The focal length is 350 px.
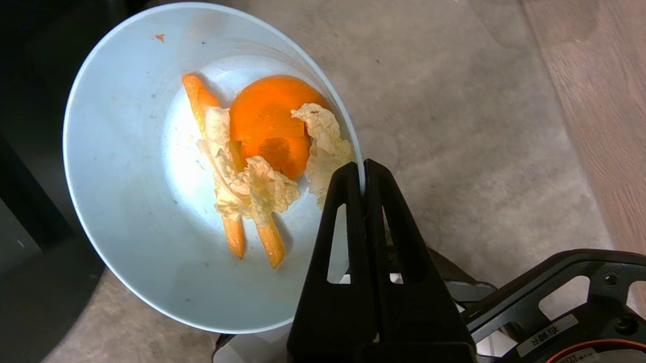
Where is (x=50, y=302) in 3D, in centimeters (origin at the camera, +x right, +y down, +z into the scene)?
(-27.9, 12.4, 36.3)

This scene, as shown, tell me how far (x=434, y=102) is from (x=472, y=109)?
7.7 cm

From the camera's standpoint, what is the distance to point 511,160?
0.702 metres

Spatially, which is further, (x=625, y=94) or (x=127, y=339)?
(x=127, y=339)

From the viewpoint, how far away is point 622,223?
712 millimetres

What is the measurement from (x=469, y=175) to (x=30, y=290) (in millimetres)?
707

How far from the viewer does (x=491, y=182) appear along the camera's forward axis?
0.717 metres

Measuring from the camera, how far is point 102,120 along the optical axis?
0.158 metres

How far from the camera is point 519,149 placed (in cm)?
69.5

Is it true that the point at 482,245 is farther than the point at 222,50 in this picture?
Yes

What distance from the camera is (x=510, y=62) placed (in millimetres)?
660

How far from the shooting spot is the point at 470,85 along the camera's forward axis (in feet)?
2.223

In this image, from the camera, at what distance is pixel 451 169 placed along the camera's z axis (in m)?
0.721

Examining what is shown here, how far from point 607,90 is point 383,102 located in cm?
42.5

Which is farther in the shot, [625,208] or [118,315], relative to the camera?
[118,315]

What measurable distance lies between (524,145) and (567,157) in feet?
0.293

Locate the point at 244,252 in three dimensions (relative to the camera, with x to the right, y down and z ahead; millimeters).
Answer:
(-39, 35, 176)

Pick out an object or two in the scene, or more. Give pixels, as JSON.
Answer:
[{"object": "dish", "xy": [130, 207]}]
